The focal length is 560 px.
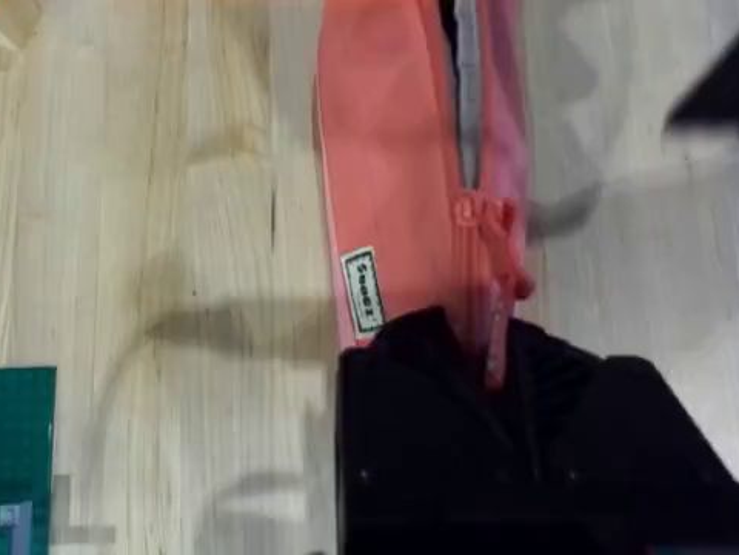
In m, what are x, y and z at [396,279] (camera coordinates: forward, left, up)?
(0.202, -0.009, -0.001)

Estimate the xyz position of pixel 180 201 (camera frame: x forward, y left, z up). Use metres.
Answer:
(0.288, 0.099, 0.040)

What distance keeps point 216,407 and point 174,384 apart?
0.024m

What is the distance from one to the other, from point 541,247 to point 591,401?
0.151 meters

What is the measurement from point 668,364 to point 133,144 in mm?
293

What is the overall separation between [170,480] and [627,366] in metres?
0.211

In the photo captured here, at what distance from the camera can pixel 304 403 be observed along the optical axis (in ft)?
0.895

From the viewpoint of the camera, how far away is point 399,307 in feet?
0.664

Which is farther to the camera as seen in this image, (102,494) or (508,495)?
(102,494)

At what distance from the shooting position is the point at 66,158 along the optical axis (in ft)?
0.953

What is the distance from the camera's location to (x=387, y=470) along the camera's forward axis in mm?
125

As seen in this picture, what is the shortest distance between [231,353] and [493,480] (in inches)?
7.07

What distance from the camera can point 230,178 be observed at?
0.953 ft

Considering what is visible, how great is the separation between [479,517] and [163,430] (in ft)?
0.659

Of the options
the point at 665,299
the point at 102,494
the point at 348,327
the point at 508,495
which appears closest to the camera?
the point at 508,495

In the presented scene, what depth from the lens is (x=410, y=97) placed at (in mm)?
198

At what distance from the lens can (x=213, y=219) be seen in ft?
0.940

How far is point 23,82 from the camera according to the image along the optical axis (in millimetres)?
297

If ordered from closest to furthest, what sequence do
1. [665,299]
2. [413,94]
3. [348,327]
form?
[413,94]
[348,327]
[665,299]

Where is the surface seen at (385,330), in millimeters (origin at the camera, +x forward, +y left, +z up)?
(175, -5, -17)

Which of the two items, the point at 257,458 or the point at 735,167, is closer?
the point at 257,458

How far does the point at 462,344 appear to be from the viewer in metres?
0.181

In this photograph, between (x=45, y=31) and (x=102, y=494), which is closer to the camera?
(x=102, y=494)
